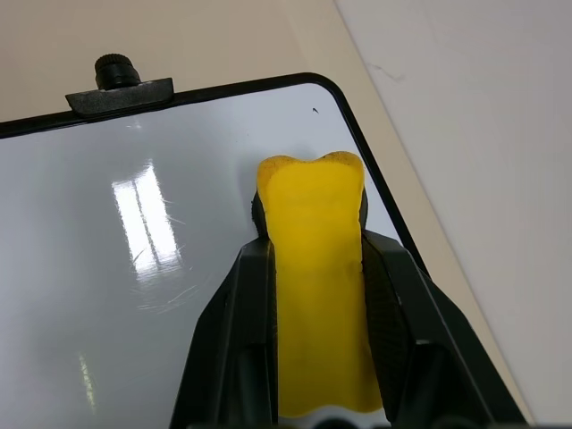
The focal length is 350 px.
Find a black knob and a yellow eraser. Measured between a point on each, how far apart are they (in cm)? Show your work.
Black knob: at (115, 70), depth ≈ 10.3 cm
Yellow eraser: at (316, 285), depth ≈ 8.9 cm
Offset across the image ≈ 8.4 cm
Depth offset = 10.3 - 8.9 = 1.4 cm
Distance = √(offset across the image² + depth offset²) = √(8.4² + 1.4²) = 8.5 cm
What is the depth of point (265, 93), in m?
0.124
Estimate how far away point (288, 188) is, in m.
0.096
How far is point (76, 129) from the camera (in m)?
0.102
